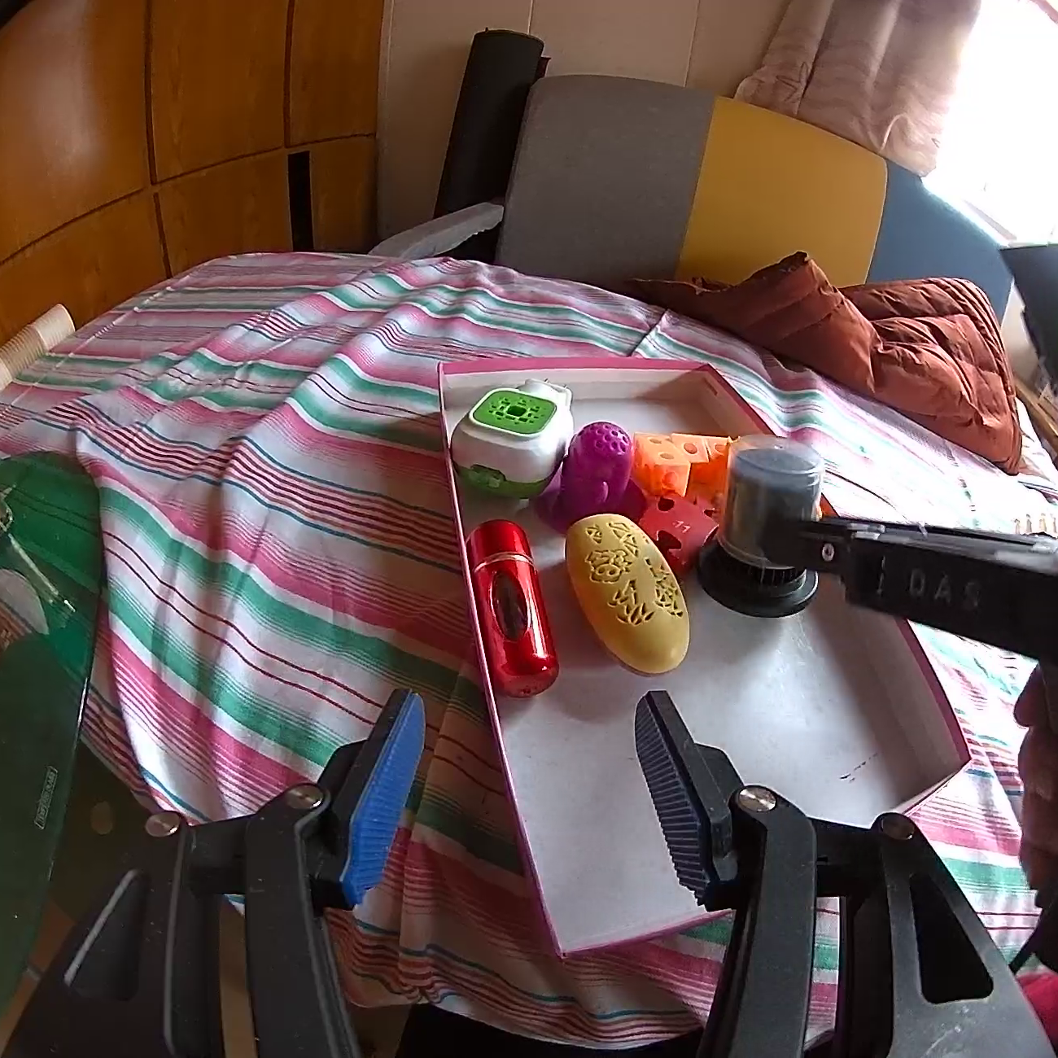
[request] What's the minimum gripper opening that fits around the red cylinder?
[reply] roughly 2.5 centimetres
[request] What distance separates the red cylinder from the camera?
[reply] roughly 17.0 centimetres
